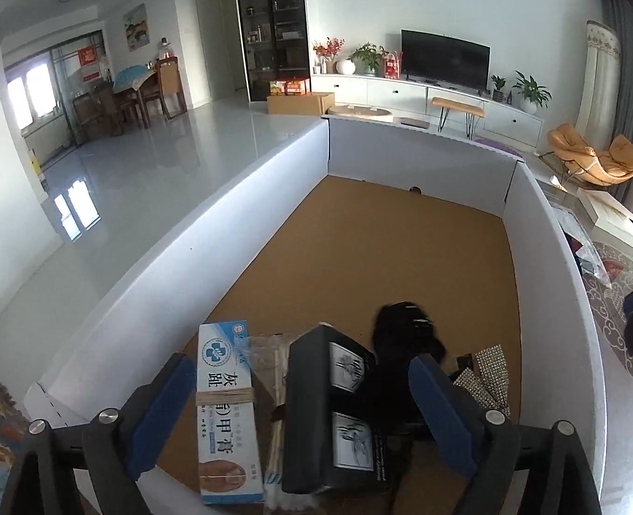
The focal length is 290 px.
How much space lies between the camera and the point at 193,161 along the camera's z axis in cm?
198.9

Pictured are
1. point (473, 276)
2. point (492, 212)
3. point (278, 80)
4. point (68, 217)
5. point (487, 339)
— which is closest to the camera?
point (487, 339)

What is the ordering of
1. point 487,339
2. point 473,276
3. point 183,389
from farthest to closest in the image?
point 473,276, point 487,339, point 183,389

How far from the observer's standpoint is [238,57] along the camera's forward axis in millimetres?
3731

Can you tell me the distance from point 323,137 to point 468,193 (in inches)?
8.90

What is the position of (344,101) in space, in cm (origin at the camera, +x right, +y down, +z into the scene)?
(30.8, -160.5, 265.1)

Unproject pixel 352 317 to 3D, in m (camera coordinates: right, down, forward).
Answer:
(0.033, 0.053, 0.252)

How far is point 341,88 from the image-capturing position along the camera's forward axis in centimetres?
256.8

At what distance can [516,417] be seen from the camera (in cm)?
16.6

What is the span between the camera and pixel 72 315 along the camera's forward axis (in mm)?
951

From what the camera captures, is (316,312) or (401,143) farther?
(401,143)

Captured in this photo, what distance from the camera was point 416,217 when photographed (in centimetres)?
36.2

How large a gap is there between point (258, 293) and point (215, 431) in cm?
14.6

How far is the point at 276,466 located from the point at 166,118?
14.026 feet

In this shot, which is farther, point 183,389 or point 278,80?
point 278,80

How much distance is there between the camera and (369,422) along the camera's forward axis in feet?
0.41

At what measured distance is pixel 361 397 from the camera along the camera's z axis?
0.13 metres

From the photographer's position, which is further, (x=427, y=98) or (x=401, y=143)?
(x=427, y=98)

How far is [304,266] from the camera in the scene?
30.2cm

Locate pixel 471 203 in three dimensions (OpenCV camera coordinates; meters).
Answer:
(0.229, -0.082, 0.377)

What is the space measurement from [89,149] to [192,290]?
439.7 cm

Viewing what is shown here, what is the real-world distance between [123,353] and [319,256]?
0.22 metres

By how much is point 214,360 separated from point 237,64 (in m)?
4.98
